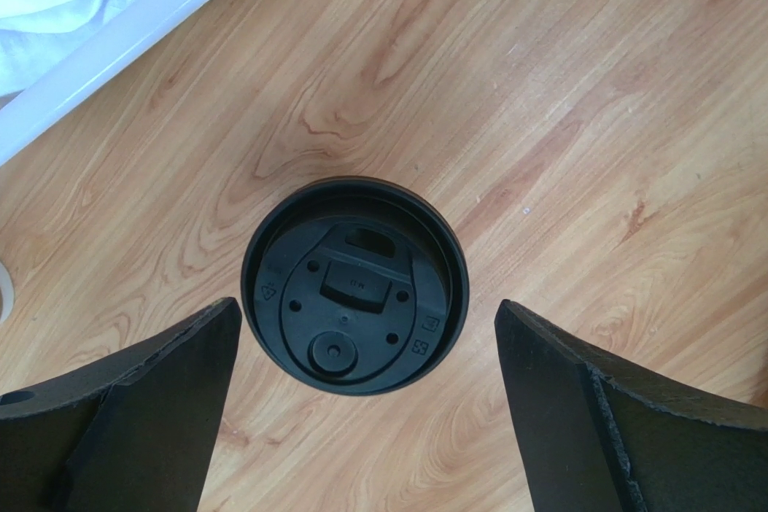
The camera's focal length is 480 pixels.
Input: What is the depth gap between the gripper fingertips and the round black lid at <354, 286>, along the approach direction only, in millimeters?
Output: Roughly 20 millimeters.
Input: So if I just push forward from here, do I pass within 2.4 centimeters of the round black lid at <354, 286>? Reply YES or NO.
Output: YES
